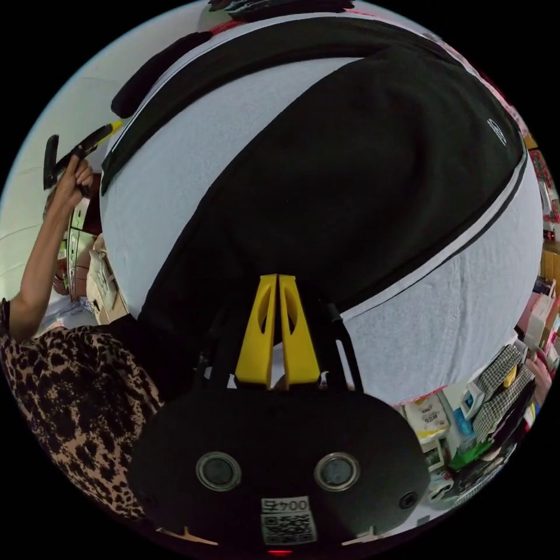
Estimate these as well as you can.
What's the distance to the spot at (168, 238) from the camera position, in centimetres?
19.5 cm
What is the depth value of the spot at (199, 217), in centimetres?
17.1 cm
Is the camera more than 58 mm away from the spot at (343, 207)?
yep
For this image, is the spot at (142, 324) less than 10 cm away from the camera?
nope
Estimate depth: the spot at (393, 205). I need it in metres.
0.118 m
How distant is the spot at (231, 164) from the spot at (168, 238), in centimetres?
13.5 cm
